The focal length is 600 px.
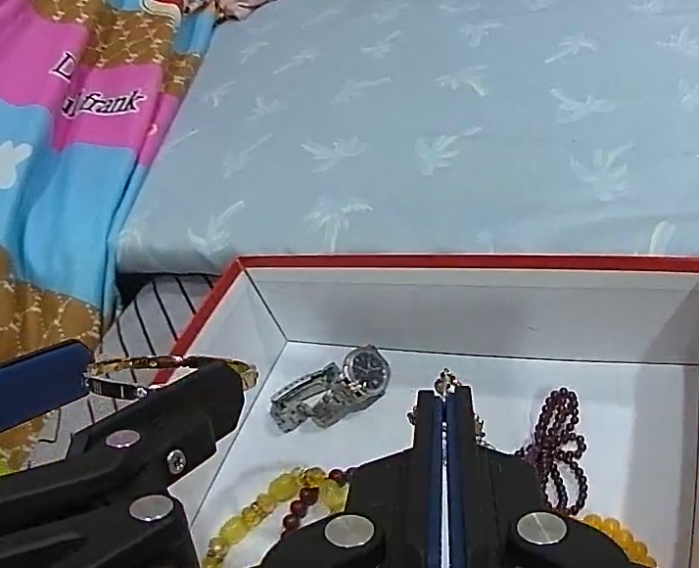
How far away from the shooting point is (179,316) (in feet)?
1.302

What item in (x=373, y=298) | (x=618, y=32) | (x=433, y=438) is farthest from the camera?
(x=618, y=32)

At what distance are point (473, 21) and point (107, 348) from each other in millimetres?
415

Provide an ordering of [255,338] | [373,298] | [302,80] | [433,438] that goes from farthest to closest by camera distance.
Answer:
1. [302,80]
2. [255,338]
3. [373,298]
4. [433,438]

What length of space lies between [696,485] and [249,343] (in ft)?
0.743

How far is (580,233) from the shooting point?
280 mm

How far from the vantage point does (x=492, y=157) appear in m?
0.348

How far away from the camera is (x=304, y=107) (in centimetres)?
47.9

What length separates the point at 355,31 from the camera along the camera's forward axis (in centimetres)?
57.7

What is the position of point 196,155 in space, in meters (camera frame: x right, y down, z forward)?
(-0.128, -0.104, 0.483)

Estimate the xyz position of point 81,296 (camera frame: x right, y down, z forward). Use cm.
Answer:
(-19.9, 1.0, 41.9)

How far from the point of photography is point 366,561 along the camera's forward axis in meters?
0.077

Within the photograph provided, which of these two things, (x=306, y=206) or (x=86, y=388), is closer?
(x=86, y=388)

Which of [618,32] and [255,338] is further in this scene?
[618,32]

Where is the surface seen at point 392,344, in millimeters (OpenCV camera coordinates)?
(21, 31, 309)

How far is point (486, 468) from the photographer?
0.312 ft

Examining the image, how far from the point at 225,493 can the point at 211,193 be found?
220 mm

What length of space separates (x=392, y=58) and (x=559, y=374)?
1.099 feet

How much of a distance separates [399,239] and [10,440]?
0.331m

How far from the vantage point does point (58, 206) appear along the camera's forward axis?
1.495ft

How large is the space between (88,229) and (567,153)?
0.345 m

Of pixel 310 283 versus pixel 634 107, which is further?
pixel 634 107

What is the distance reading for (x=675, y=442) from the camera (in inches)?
8.65
